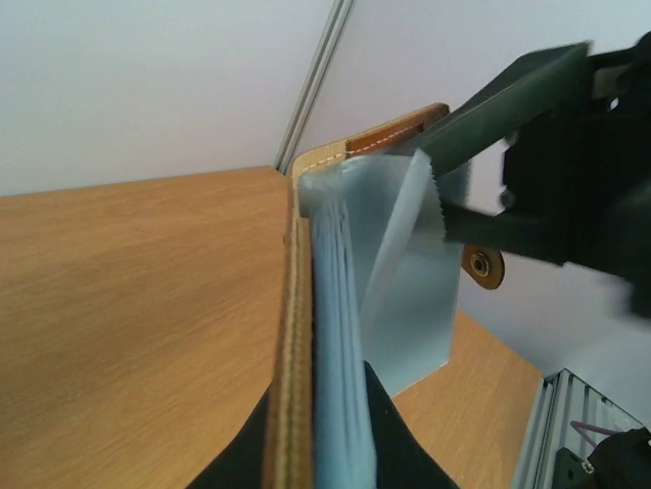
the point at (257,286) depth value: 58 centimeters
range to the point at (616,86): 12 centimeters
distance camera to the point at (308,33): 78 centimeters
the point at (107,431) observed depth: 35 centimeters
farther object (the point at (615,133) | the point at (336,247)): the point at (615,133)
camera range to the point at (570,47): 12 centimeters
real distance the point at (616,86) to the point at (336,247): 11 centimeters
